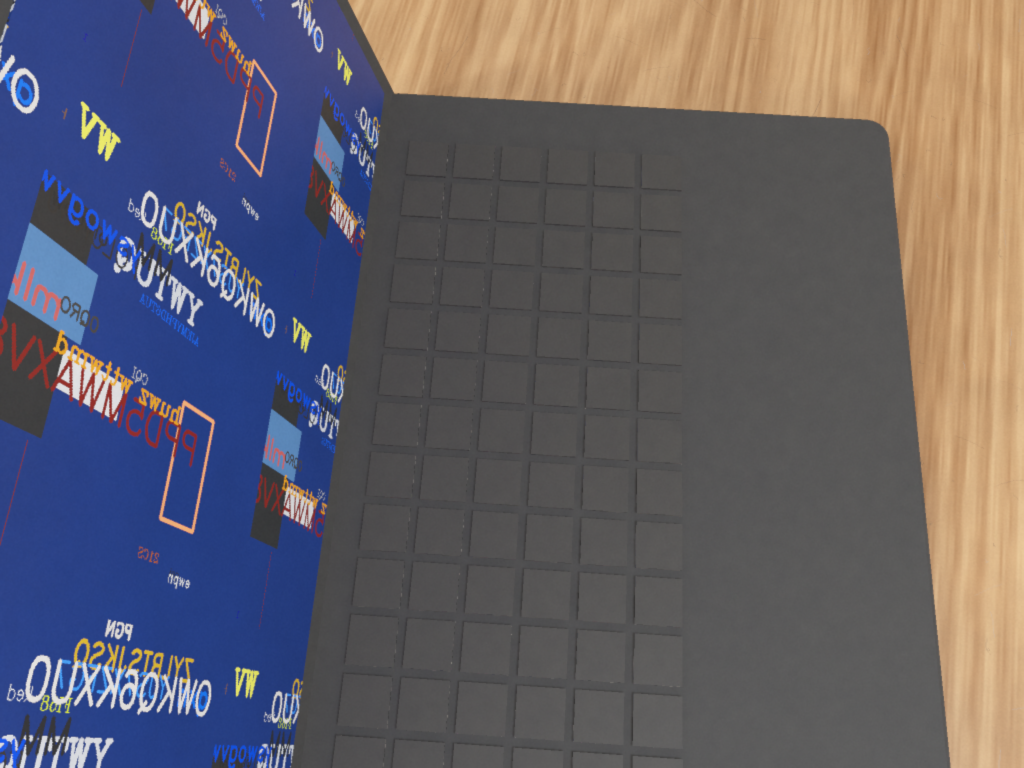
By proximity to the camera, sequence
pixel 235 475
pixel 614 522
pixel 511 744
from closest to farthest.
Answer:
pixel 235 475, pixel 511 744, pixel 614 522

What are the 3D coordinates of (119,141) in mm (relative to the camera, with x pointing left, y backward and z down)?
(89, -211, -55)

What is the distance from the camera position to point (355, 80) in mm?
350

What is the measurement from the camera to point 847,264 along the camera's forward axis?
36.2 centimetres

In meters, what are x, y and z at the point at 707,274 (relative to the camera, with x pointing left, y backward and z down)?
(-0.076, -0.360, -0.042)

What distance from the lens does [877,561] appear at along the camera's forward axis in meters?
0.320

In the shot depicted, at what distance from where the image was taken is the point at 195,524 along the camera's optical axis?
0.782ft

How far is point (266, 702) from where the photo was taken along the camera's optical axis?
0.897ft

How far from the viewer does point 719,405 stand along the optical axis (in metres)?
0.341

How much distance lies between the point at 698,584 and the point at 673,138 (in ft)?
0.596

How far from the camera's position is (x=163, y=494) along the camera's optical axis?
0.225 metres

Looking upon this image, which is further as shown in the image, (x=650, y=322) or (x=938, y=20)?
(x=938, y=20)

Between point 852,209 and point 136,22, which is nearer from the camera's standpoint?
point 136,22

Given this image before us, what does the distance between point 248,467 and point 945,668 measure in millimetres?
242

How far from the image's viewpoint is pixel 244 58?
26.7 cm

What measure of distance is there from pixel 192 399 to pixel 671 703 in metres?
0.179

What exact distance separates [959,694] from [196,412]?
26.4 cm
